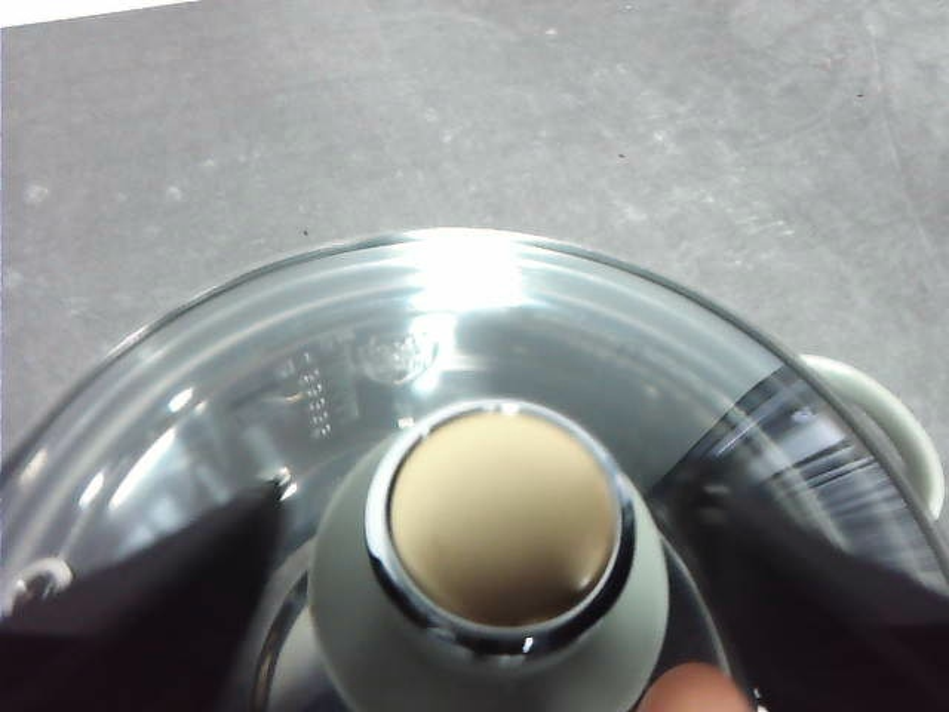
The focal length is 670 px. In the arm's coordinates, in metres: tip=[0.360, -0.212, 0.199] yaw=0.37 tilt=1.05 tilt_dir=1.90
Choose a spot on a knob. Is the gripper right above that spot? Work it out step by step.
Knob: pixel (501, 518)
Spot straight below the gripper: (491, 518)
Offset right in the picture ≈ 0.001 m
Offset up in the picture ≈ -0.007 m
Picture right, in the arm's axes = (cos(yaw), sin(yaw)) = (cos(0.37), sin(0.37)) = (0.932, 0.362)
Picture up, in the arm's axes = (-sin(yaw), cos(yaw)) = (-0.362, 0.932)
Move = offset right · picture right + offset up · picture up = 0.001 · (0.932, 0.362) + (-0.007) · (-0.362, 0.932) = (0.003, -0.006) m
New position = tip + move = (0.360, -0.212) + (0.003, -0.006) = (0.363, -0.218) m
Distance to move = √(0.003² + (-0.006)²) = 0.007 m
Lined up (within 0.02 m)? 0.007 < 0.02, so yes
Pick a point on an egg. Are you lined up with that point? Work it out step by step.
Egg: pixel (696, 689)
Spot straight below the gripper: (491, 518)
Offset right in the picture ≈ 0.069 m
Offset up in the picture ≈ -0.003 m
Picture right, in the arm's axes = (cos(yaw), sin(yaw)) = (cos(0.37), sin(0.37)) = (0.932, 0.362)
Picture up, in the arm's axes = (-sin(yaw), cos(yaw)) = (-0.362, 0.932)
Move = offset right · picture right + offset up · picture up = 0.069 · (0.932, 0.362) + (-0.003) · (-0.362, 0.932) = (0.065, 0.022) m
New position = tip + move = (0.360, -0.212) + (0.065, 0.022) = (0.425, -0.190) m
Distance to move = √(0.065² + 0.022²) = 0.069 m
Lined up (within 0.02 m)? 0.069 ≥ 0.02, so no
